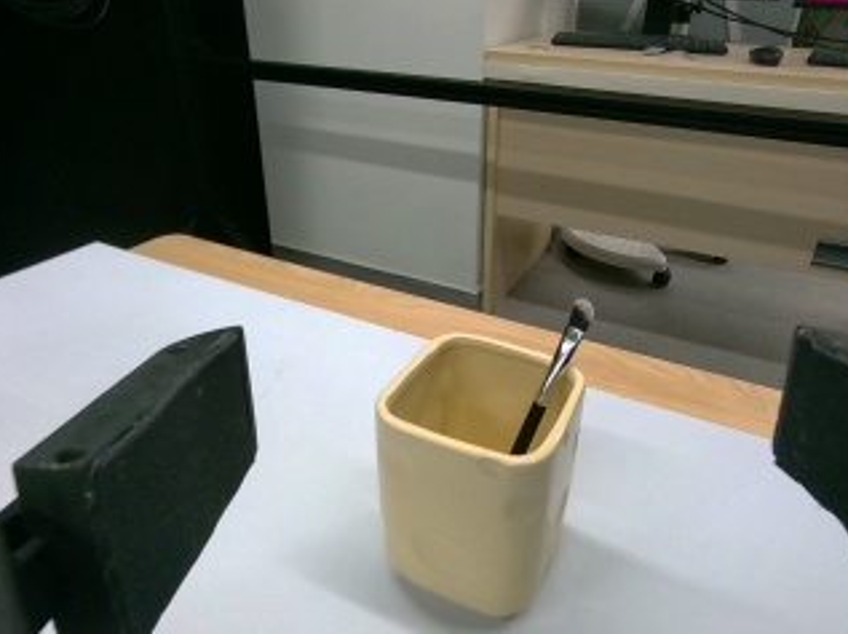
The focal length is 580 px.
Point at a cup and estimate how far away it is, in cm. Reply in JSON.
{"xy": [474, 498], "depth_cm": 23.8}
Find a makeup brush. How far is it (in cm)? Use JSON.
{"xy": [581, 319], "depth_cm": 27.6}
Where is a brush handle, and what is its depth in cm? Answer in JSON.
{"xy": [533, 415], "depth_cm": 28.2}
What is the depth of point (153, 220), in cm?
161.1
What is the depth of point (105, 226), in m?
1.502
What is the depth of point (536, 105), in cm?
109.5
